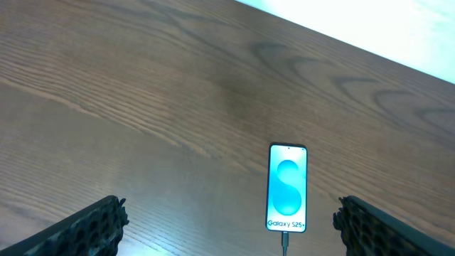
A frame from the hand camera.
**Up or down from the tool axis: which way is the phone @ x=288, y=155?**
down

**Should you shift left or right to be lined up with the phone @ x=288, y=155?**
right

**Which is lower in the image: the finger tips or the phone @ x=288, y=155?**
the finger tips

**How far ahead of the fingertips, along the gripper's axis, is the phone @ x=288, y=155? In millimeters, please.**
308 mm

